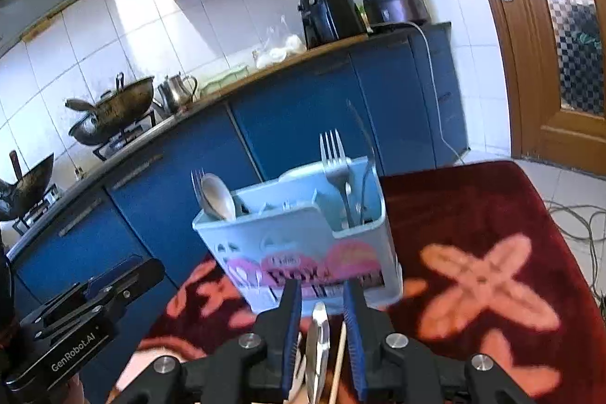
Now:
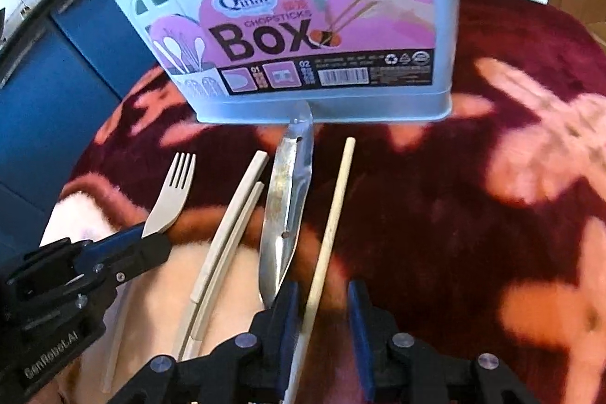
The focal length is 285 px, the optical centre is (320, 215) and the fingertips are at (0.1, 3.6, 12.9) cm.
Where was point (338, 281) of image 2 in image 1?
[345, 393]
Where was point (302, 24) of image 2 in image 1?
[314, 270]
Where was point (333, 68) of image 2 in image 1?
[331, 286]
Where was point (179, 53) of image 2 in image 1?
[245, 276]
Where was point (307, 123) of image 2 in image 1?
[322, 316]
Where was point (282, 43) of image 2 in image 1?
[304, 278]
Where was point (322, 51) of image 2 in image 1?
[325, 281]
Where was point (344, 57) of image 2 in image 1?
[336, 281]
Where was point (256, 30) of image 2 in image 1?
[291, 272]
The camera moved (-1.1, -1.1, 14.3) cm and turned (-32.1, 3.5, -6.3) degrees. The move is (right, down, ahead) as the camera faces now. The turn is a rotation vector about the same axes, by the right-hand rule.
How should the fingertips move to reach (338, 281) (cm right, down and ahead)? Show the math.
In image 1: (345, 393)
Lens distortion: too large to triangulate
Estimated depth ~ 12.1 cm
Right of the camera = (x - centre x) * depth / focal length = (338 - 320) * 12.1 / 285 = 0.8 cm
Down from the camera = (y - centre y) * depth / focal length = (281 - 215) * 12.1 / 285 = 2.8 cm
Offset = (right, down, depth) - fingertips = (0.8, 2.8, 12.1) - (0.1, 3.6, 12.9) = (0.7, -0.8, -0.8) cm
If I closed now, would that point be between the fingertips? yes
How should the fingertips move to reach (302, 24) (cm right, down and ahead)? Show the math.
In image 1: (314, 270)
Lens distortion: too large to triangulate
Estimated depth ~ 11.0 cm
Right of the camera ~ -0.8 cm
Down from the camera ~ -8.9 cm
Offset = (right, down, depth) - fingertips = (-0.8, -8.9, 11.0) - (0.1, 3.6, 12.9) = (-0.9, -12.5, -1.9) cm
If I closed now, would that point be between the fingertips? no
